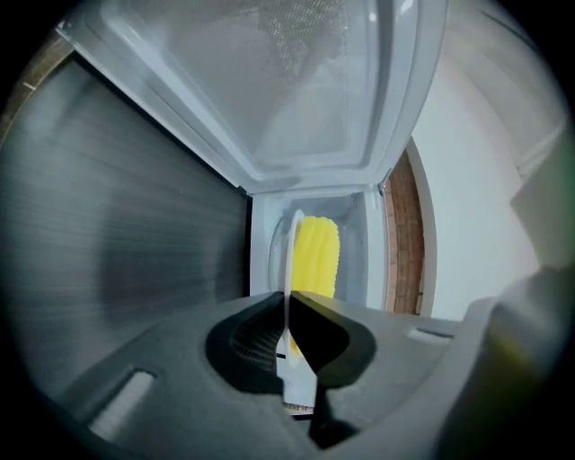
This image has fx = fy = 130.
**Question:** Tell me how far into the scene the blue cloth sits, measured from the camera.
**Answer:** not in view

